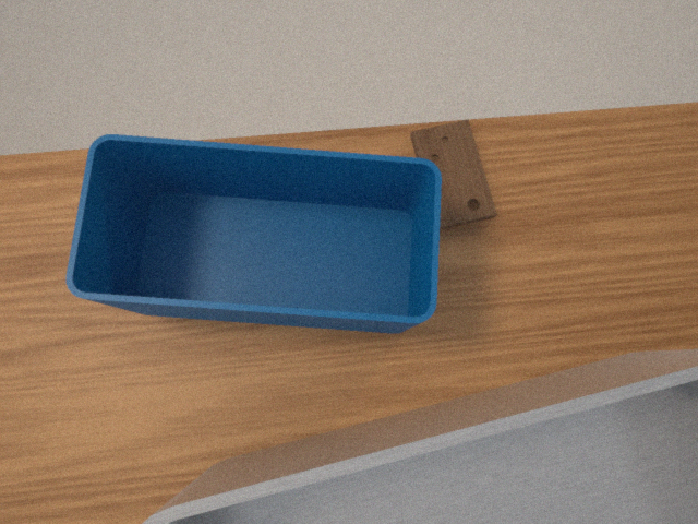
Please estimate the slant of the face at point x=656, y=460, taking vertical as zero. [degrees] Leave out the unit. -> 90
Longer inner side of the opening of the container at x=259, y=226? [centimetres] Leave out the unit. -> 19.0
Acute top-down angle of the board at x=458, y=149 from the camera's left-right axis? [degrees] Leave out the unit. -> 76
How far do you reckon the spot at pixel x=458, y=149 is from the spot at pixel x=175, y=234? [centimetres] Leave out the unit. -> 21.5
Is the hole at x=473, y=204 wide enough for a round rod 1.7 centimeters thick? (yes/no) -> no
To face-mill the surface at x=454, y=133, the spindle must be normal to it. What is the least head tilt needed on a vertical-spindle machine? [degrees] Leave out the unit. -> 1
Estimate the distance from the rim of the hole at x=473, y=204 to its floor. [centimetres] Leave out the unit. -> 0.7
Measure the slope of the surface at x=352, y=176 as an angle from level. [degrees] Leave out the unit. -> 90
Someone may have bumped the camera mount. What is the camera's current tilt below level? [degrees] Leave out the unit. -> 79
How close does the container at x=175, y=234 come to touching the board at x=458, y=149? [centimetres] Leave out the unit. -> 1.3
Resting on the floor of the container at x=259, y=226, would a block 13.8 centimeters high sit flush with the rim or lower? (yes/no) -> no
